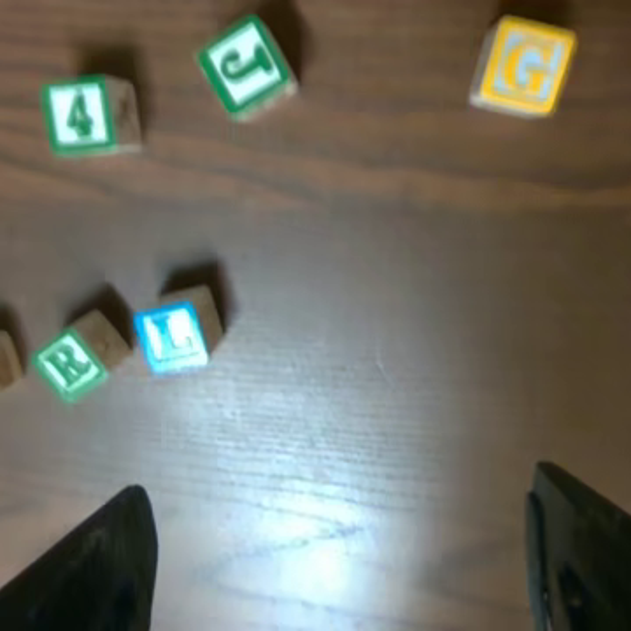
(1) How much left-right adjustment before the fingers are lined up with the yellow cube at (x=530, y=46)?
Solution: right by 0.079 meters
(2) If I'm looking through this camera, how far away is the yellow cube at (x=530, y=46)?
Solution: 0.220 meters
(3) To center the gripper's aim on the yellow cube at (x=530, y=46), which vertical direction in the camera picture?
Solution: up
